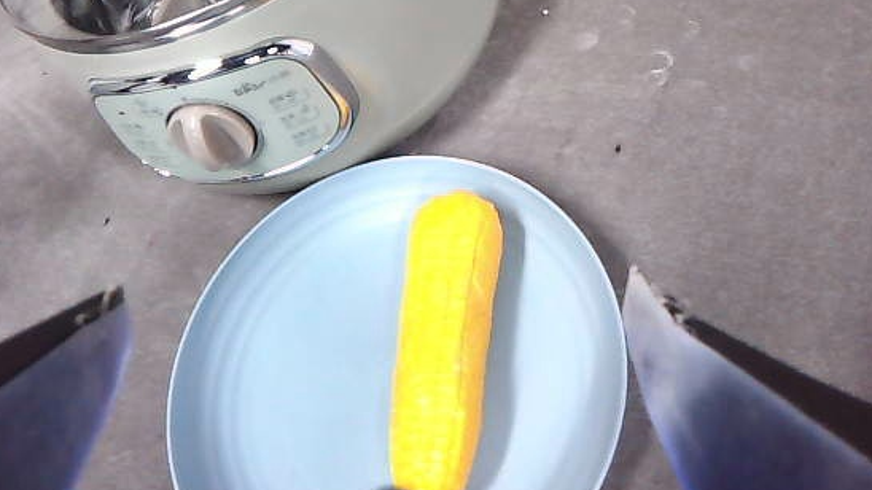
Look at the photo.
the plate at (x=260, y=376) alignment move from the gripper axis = 5.8 centimetres to the left; 14.1 centimetres down.
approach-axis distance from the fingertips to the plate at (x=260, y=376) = 16.5 centimetres.
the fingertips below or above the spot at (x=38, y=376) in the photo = Above.
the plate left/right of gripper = Left.
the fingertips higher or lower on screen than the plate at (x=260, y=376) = Higher.
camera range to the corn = 27.8 centimetres.
